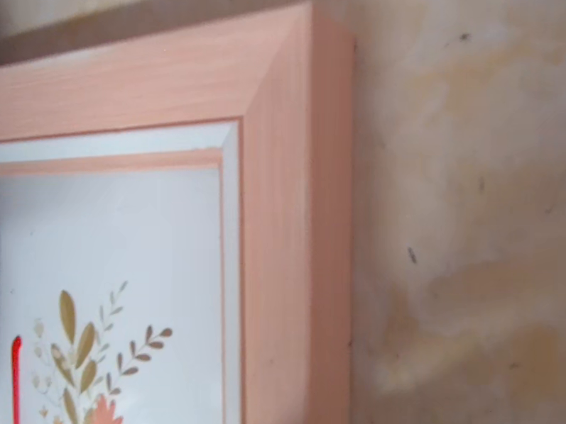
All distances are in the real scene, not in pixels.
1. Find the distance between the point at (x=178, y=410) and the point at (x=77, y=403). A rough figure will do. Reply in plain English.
The estimated distance from the point at (x=77, y=403) to the point at (x=178, y=410) is 36 mm.
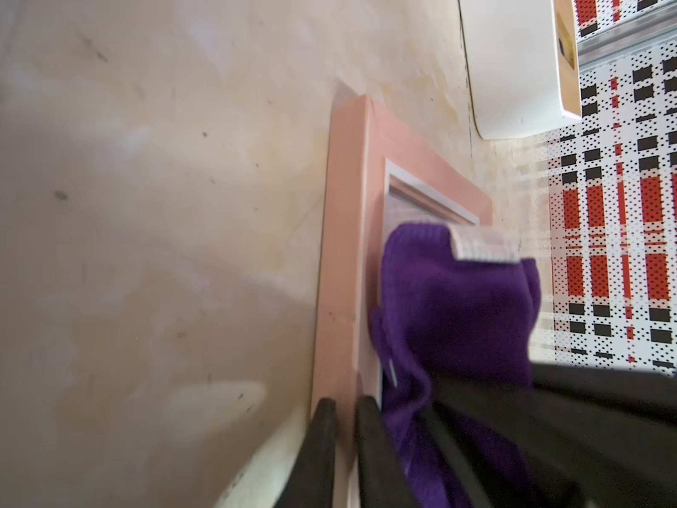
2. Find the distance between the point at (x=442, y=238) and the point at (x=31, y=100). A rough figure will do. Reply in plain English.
The estimated distance from the point at (x=31, y=100) to the point at (x=442, y=238) is 112 mm.
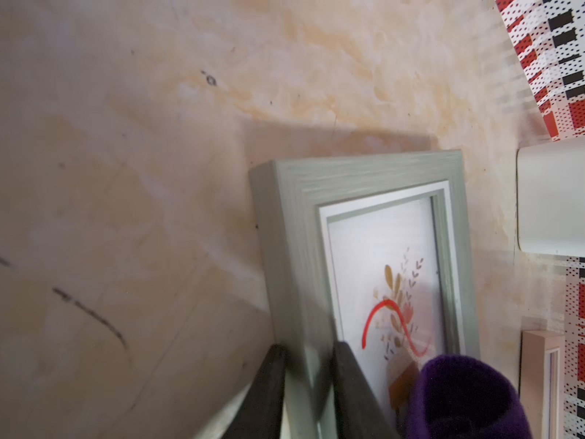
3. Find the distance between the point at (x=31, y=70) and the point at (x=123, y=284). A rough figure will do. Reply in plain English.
The estimated distance from the point at (x=123, y=284) to the point at (x=31, y=70) is 57 mm.
